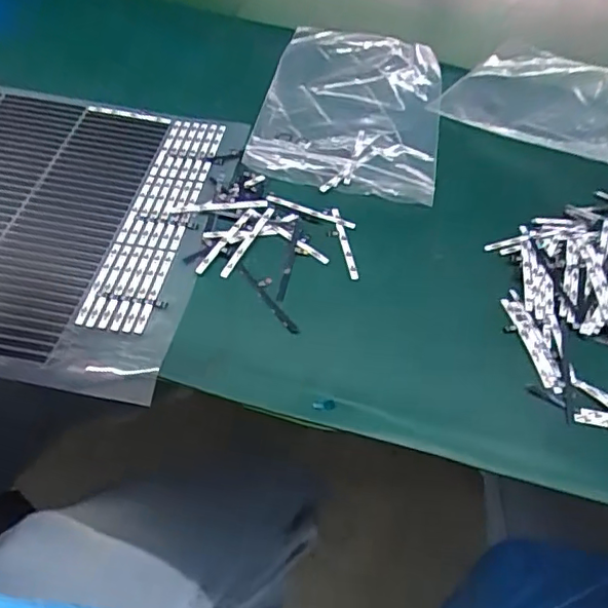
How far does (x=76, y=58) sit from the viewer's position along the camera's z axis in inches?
25.25

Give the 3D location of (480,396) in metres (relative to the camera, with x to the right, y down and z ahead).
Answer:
(0.090, 0.048, 0.306)

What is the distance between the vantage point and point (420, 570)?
2.891ft

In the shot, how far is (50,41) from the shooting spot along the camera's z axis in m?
0.643

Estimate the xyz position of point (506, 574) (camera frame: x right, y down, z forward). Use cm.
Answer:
(16.8, 22.4, 49.3)

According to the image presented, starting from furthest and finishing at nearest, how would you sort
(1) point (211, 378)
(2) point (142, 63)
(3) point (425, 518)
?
(3) point (425, 518) > (2) point (142, 63) > (1) point (211, 378)

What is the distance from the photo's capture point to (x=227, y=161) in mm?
398

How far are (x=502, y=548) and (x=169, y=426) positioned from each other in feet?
1.873

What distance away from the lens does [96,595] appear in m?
0.415

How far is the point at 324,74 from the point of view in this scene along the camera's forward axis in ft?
1.541

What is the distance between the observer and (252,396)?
295 millimetres

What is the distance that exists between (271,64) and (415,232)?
236 mm

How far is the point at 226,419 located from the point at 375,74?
61.8cm

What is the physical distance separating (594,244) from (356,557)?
2.291 feet

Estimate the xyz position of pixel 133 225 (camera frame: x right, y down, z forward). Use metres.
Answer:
(-0.104, -0.048, 0.361)

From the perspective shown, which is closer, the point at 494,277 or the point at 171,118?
the point at 494,277

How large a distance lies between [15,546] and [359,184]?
343mm

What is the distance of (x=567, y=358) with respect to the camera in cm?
32.4

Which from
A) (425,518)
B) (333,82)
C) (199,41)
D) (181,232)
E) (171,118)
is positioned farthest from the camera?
(425,518)

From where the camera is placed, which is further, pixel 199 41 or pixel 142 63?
pixel 142 63

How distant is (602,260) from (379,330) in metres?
0.148

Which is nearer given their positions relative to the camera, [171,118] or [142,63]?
[171,118]

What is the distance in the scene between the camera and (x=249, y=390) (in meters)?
0.295
